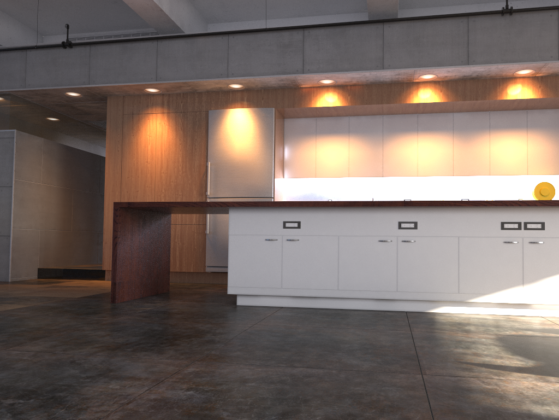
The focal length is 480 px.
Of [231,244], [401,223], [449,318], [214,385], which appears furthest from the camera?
[231,244]

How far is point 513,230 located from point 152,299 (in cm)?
345

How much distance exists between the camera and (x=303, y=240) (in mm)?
4394

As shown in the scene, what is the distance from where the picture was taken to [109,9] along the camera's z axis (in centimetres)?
709

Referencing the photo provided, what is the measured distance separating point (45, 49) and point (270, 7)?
127 inches

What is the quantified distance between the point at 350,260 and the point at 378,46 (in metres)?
3.06

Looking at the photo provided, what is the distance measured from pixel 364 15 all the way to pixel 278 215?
4126 millimetres

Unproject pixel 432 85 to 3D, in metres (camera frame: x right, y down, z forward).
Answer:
(1.73, -1.76, 6.32)

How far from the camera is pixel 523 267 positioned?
405cm

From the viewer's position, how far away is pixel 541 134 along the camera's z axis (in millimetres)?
6570

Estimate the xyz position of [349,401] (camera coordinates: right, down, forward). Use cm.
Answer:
(19, 68, 183)

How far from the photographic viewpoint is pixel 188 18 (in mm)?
6785

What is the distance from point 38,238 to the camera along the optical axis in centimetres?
732

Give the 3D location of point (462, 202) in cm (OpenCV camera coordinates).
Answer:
(136, -15, 405)

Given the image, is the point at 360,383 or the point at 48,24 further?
the point at 48,24

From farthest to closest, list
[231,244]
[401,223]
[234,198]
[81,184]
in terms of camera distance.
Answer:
[81,184]
[234,198]
[231,244]
[401,223]

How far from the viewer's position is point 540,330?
11.1 feet

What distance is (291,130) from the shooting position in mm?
7197

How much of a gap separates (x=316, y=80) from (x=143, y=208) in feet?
9.58

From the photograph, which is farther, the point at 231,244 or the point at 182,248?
the point at 182,248

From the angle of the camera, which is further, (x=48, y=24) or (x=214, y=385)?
(x=48, y=24)

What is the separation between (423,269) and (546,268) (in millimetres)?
992

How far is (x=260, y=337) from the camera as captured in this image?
120 inches
